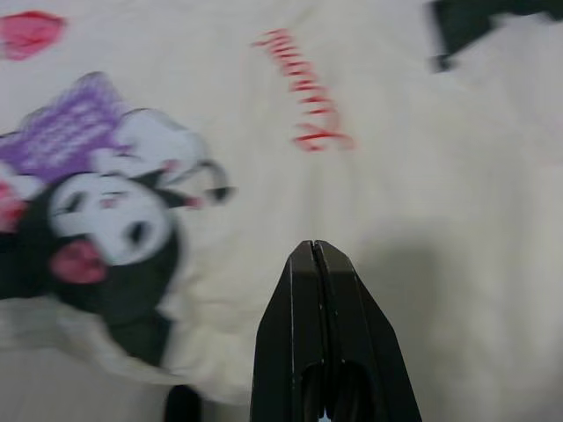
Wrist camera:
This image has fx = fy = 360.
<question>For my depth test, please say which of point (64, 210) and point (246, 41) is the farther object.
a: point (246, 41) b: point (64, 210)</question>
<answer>a</answer>
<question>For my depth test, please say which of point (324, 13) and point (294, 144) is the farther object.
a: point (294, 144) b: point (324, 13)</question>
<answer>b</answer>
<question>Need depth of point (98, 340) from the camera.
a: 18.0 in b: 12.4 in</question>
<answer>b</answer>
